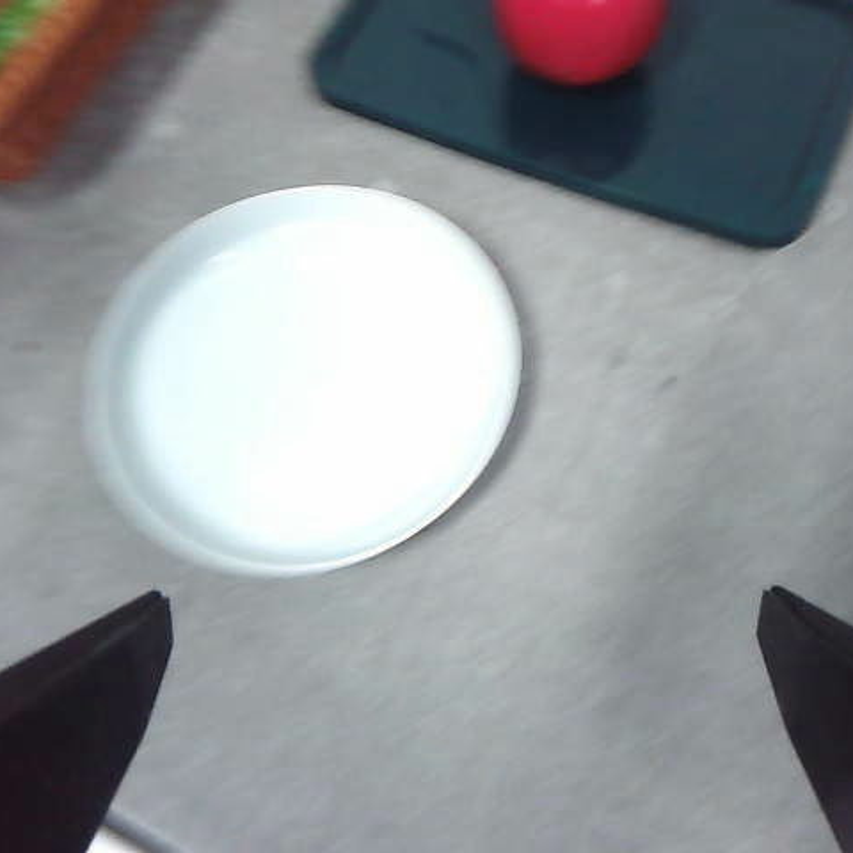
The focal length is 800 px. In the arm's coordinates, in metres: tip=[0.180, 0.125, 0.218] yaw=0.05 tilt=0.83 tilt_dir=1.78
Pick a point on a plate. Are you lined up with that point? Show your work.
Plate: at (304, 374)
Going straight down, the gripper lands at: (548, 729)
Error right in the picture: about -0.103 m
Error up in the picture: about 0.149 m
Picture right, in the arm's axes = (cos(yaw), sin(yaw)) = (cos(0.05), sin(0.05)) = (0.999, 0.050)
Picture up, in the arm's axes = (-sin(yaw), cos(yaw)) = (-0.050, 0.999)
Move = error right * picture right + error up * picture up = -0.103 * (0.999, 0.050) + 0.149 * (-0.050, 0.999) = (-0.110, 0.144) m
Goal = tip + move = (0.180, 0.125) + (-0.110, 0.144) = (0.070, 0.269) m
Length of the move = sqrt((-0.110)^2 + 0.144^2) = 0.181 m
Lined up (within 0.02 m)? 0.181 >= 0.02, so no
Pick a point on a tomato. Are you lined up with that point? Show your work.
Tomato: at (578, 32)
Going straight down, the gripper lands at: (548, 729)
Error right in the picture: about 0.028 m
Error up in the picture: about 0.285 m
Picture right, in the arm's axes = (cos(yaw), sin(yaw)) = (cos(0.05), sin(0.05)) = (0.999, 0.050)
Picture up, in the arm's axes = (-sin(yaw), cos(yaw)) = (-0.050, 0.999)
Move = error right * picture right + error up * picture up = 0.028 * (0.999, 0.050) + 0.285 * (-0.050, 0.999) = (0.014, 0.286) m
Goal = tip + move = (0.180, 0.125) + (0.014, 0.286) = (0.194, 0.411) m
Length of the move = sqrt(0.014^2 + 0.286^2) = 0.286 m
Lined up (within 0.02 m)? 0.286 >= 0.02, so no
